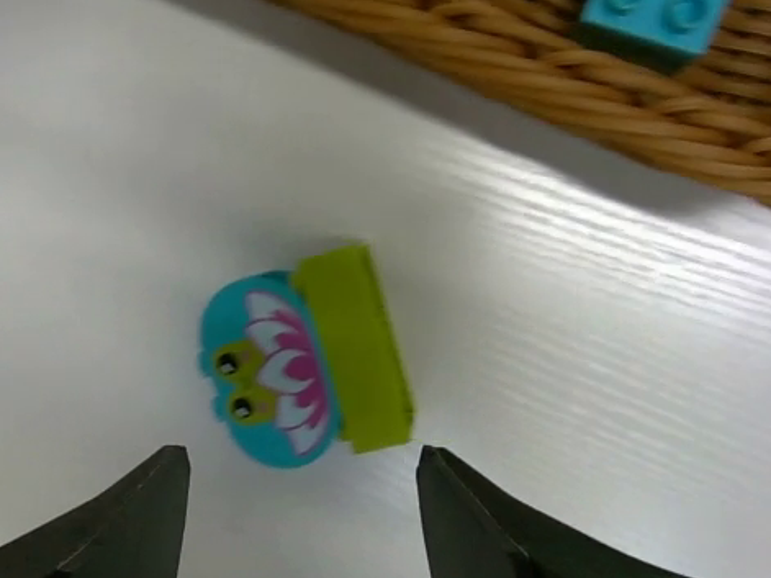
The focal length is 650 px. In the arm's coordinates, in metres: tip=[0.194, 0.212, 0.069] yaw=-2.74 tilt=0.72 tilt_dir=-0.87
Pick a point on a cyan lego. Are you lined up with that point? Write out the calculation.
Cyan lego: pixel (655, 17)
Going straight down, the gripper lands at: (346, 406)
Gap right in the image: about 0.080 m
Gap up in the image: about 0.107 m
Image right, in the arm's axes = (cos(yaw), sin(yaw)) = (cos(-2.74), sin(-2.74)) = (-0.920, -0.391)
Image up, in the arm's axes = (-sin(yaw), cos(yaw)) = (0.391, -0.920)
Move = gap right * image right + gap up * image up = 0.080 * (-0.920, -0.391) + 0.107 * (0.391, -0.920) = (-0.032, -0.130) m
Target = tip + move = (0.194, 0.212) + (-0.032, -0.130) = (0.162, 0.082) m
Length of the move = sqrt((-0.032)^2 + (-0.130)^2) = 0.134 m
Lined up (within 0.02 m)? 0.134 >= 0.02, so no
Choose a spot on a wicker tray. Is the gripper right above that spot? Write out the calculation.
Wicker tray: pixel (735, 123)
Going straight down, the gripper lands at: (346, 406)
Gap right in the image: about 0.093 m
Gap up in the image: about 0.076 m
Image right, in the arm's axes = (cos(yaw), sin(yaw)) = (cos(-2.74), sin(-2.74)) = (-0.920, -0.391)
Image up, in the arm's axes = (-sin(yaw), cos(yaw)) = (0.391, -0.920)
Move = gap right * image right + gap up * image up = 0.093 * (-0.920, -0.391) + 0.076 * (0.391, -0.920) = (-0.056, -0.106) m
Target = tip + move = (0.194, 0.212) + (-0.056, -0.106) = (0.138, 0.106) m
Length of the move = sqrt((-0.056)^2 + (-0.106)^2) = 0.120 m
Lined up (within 0.02 m)? 0.120 >= 0.02, so no
